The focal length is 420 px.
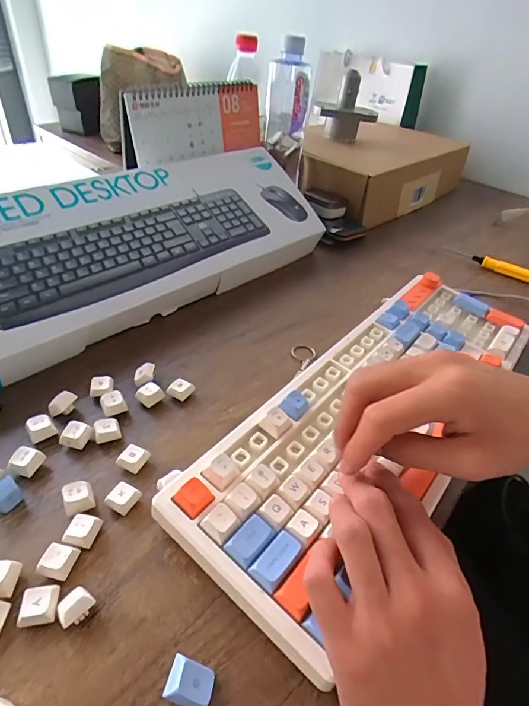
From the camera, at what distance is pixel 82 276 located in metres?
0.381

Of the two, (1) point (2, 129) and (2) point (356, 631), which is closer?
(2) point (356, 631)

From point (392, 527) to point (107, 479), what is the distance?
0.631 ft

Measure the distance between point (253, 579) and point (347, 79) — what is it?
2.600 ft

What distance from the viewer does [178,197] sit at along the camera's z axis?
47.3cm

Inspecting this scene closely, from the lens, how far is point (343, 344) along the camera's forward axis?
390 mm

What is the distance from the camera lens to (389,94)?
1.106m

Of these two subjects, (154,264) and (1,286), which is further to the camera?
(154,264)

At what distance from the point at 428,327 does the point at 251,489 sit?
262mm

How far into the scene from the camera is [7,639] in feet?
0.714

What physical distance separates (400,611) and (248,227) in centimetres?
41.5

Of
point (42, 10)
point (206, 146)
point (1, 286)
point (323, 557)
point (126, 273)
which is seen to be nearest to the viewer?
point (323, 557)

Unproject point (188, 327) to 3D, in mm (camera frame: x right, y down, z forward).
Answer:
(-80, -27, 435)

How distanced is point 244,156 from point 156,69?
0.862m

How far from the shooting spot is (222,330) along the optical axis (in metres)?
0.438

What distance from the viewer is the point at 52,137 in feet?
4.553

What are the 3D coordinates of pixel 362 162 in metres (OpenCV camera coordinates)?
(0.183, -0.358, 0.781)

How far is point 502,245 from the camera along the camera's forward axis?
714 mm

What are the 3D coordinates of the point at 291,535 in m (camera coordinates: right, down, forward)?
(0.016, 0.108, 0.245)

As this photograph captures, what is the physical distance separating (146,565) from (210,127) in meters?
0.536

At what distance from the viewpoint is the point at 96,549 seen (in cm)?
25.7

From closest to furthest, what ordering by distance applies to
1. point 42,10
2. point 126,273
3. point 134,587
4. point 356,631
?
point 356,631
point 134,587
point 126,273
point 42,10

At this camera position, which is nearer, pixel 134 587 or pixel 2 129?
pixel 134 587
